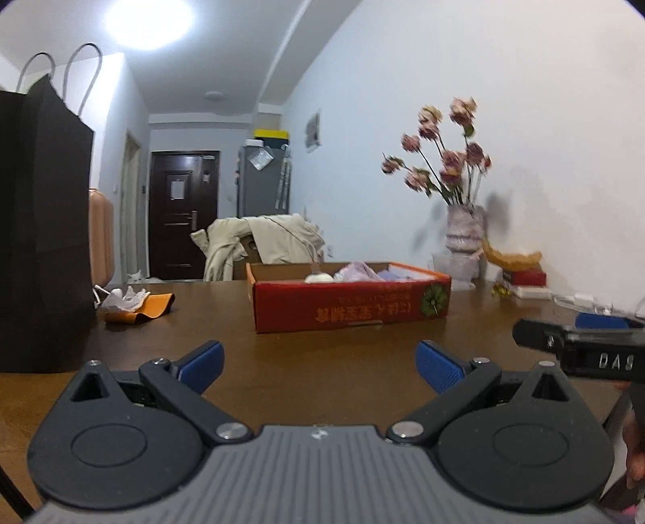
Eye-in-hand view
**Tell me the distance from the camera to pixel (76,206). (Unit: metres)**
Maybe 0.331 meters.

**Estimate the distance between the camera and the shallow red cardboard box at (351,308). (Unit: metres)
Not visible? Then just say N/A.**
Close to 0.432 meters.

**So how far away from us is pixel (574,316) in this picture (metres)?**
0.451 meters.

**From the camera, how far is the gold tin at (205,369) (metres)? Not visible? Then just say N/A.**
N/A

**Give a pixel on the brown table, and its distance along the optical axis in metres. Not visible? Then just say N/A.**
(323,355), 0.340 meters

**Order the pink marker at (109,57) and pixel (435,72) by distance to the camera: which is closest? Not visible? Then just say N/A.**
N/A

